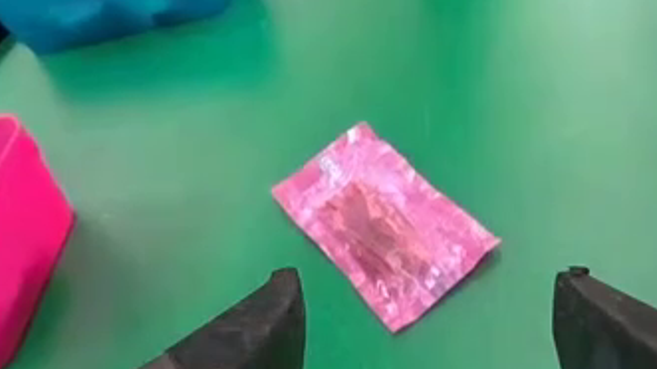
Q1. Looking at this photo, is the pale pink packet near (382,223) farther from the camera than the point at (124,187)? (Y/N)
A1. N

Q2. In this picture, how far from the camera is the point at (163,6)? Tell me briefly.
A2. It's about 478 mm away.

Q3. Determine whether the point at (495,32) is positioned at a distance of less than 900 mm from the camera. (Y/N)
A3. Y

